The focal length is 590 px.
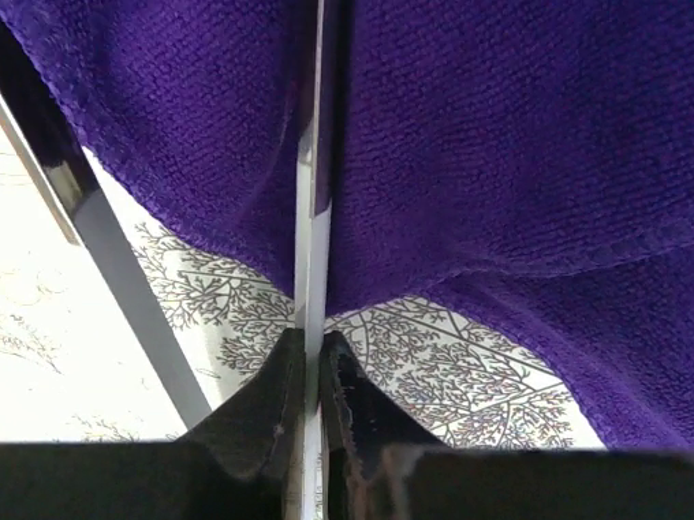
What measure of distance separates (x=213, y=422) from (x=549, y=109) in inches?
2.80

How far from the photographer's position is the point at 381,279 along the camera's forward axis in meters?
0.13

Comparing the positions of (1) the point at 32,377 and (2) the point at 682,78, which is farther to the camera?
(1) the point at 32,377

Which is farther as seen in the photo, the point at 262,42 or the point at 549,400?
the point at 549,400

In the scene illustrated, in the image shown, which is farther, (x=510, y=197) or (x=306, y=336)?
(x=306, y=336)

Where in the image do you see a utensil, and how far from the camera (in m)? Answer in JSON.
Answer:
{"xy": [312, 206], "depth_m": 0.118}

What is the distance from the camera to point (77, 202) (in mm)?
117

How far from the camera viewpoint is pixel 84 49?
9.0 centimetres

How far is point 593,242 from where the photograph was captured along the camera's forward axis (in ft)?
0.32

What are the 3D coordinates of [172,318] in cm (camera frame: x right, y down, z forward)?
(-4.7, 1.6, 15.8)

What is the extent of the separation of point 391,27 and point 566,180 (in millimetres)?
37

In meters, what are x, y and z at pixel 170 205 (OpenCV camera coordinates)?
(-0.033, -0.010, 0.109)

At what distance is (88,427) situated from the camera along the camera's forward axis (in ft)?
0.60

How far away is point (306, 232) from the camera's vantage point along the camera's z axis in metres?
0.12

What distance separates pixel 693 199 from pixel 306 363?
0.242ft

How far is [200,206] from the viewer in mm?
110

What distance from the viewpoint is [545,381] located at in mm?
167

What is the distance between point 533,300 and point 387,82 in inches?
2.19

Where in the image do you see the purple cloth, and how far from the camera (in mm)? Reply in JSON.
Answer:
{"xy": [552, 111], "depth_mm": 95}
